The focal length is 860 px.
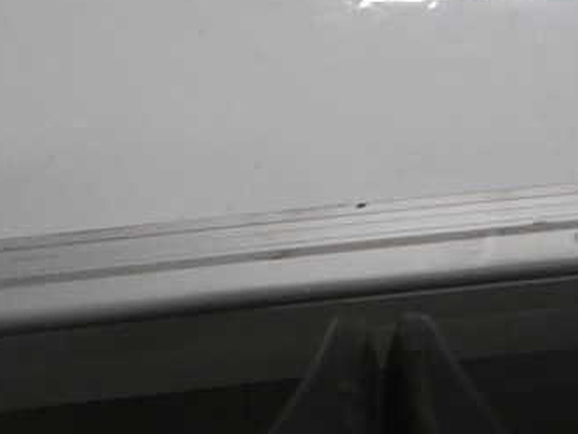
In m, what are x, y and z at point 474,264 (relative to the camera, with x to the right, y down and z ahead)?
(0.043, 0.011, 0.200)

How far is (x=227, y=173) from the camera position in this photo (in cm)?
20.9

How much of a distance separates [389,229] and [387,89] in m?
0.036

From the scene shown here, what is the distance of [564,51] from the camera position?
0.215 m

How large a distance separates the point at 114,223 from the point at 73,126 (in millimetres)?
26

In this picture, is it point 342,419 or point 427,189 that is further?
point 427,189

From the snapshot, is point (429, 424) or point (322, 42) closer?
point (429, 424)

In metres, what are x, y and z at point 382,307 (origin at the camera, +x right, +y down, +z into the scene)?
(0.022, 0.021, 0.205)

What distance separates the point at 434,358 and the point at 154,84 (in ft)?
0.439

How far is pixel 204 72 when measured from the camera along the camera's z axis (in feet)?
0.705

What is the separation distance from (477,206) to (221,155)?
0.063 metres

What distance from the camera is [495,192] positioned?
205mm

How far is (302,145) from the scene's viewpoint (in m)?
0.210

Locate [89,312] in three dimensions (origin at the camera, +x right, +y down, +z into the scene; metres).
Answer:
(-0.044, 0.021, 0.203)

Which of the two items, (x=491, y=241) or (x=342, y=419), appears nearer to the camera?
(x=342, y=419)

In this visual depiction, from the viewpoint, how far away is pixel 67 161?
212 mm

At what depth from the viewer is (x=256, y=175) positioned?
0.209 meters

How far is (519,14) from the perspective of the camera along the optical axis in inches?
8.61

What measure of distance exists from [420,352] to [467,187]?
10.9cm

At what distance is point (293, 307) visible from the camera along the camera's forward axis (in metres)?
0.204
